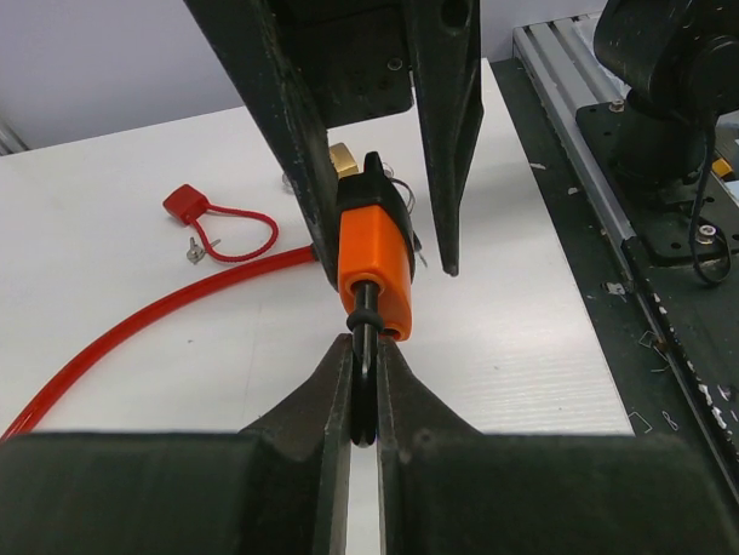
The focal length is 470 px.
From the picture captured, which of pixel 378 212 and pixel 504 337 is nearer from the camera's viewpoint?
pixel 378 212

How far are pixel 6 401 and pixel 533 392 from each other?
39.4 centimetres

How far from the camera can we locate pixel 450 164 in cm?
14.6

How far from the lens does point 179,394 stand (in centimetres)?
33.7

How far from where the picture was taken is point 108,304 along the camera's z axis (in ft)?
1.365

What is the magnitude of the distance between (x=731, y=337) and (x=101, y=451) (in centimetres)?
34.4

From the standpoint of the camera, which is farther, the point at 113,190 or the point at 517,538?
the point at 113,190

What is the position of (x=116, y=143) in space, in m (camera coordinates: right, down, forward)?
(-0.332, -0.176, 0.620)

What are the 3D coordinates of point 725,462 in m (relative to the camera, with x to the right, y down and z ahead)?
(0.192, 0.100, 0.247)

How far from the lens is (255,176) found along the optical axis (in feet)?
1.640

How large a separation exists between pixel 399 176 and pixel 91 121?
20.08 inches

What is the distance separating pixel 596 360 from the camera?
0.290 m

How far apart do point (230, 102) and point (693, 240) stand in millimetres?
585

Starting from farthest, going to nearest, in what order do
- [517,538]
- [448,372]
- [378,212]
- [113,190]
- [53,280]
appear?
[113,190] > [53,280] > [448,372] > [378,212] > [517,538]

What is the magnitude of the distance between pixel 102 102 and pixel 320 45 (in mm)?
638

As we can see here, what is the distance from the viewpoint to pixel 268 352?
34.6 centimetres

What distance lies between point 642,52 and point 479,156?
17.2 centimetres

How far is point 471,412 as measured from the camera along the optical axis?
0.934 ft

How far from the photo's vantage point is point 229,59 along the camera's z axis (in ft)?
0.455

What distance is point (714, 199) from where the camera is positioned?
0.343 meters

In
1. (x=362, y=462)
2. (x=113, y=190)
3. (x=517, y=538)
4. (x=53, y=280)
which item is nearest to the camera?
(x=517, y=538)

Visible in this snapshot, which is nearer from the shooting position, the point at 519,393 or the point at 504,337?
the point at 519,393

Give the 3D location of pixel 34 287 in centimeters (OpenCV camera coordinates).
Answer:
(-32.4, 1.0, 45.5)
